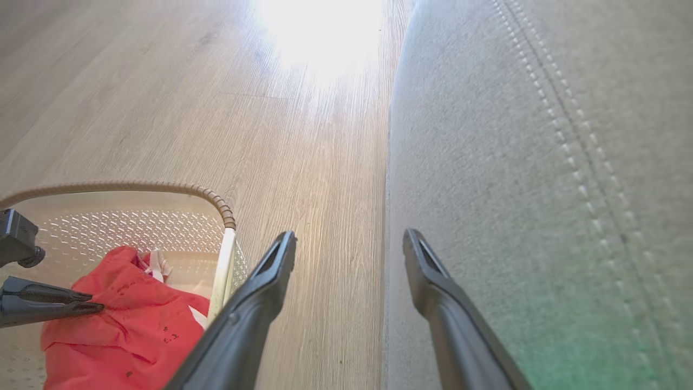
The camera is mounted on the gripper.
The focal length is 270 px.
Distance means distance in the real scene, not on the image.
* **est. distance point (230, 187) to point (496, 241):** 17.5 in
* **est. distance point (390, 58) to point (117, 232):** 27.2 in
* **est. distance point (532, 212) to point (575, 374):** 2.2 in
